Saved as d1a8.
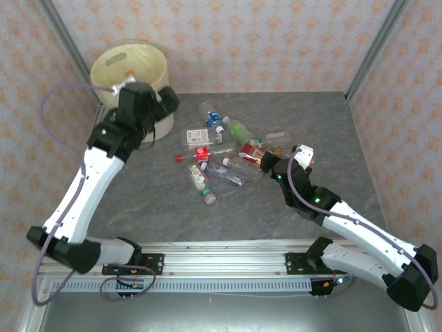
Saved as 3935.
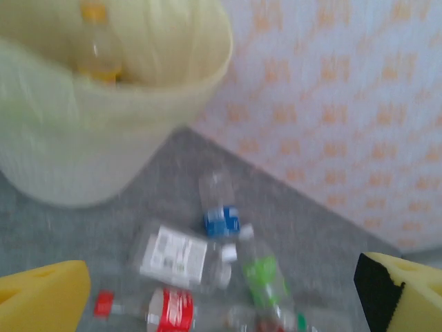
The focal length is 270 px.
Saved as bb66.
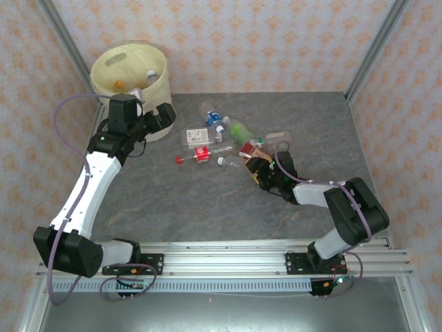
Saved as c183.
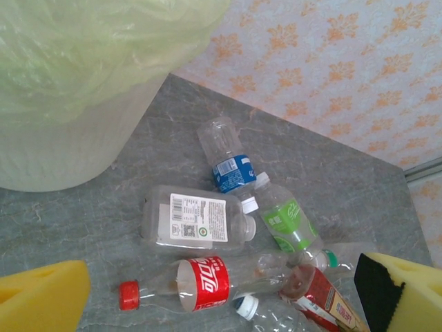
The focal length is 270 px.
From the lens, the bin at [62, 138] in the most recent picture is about 21.7 cm away.
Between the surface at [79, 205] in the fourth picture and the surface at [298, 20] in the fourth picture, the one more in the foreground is the surface at [79, 205] in the fourth picture.
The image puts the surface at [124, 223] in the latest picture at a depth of 36.7 cm.
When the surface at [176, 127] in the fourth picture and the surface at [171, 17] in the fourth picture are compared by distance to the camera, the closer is the surface at [171, 17] in the fourth picture.
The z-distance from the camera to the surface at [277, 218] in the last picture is 44.1 cm.
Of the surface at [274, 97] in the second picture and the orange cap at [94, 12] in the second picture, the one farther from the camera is the surface at [274, 97] in the second picture.
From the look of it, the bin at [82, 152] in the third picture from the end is 25.9 cm from the camera.
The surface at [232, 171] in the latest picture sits 42.0 cm from the camera.
